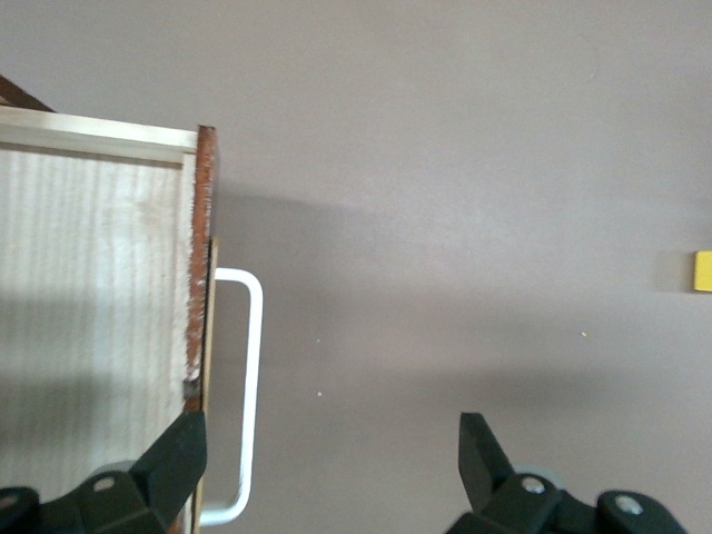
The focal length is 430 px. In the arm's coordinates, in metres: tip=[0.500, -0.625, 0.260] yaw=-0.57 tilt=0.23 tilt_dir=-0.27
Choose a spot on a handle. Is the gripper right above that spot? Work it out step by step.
Handle: pixel (216, 514)
Spot straight below the gripper: (289, 330)
Error right in the image: about -0.057 m
Error up in the image: about -0.094 m
Image right, in the arm's axes = (cos(yaw), sin(yaw)) = (cos(-0.57), sin(-0.57)) = (0.842, -0.540)
Image up, in the arm's axes = (-sin(yaw), cos(yaw)) = (0.540, 0.842)
Move = error right * image right + error up * image up = -0.057 * (0.842, -0.540) + (-0.094) * (0.540, 0.842) = (-0.099, -0.048) m
Goal = tip + move = (0.500, -0.625) + (-0.099, -0.048) = (0.401, -0.673) m
Distance to move = sqrt((-0.099)^2 + (-0.048)^2) = 0.110 m
Lined up (within 0.02 m)? 0.110 >= 0.02, so no
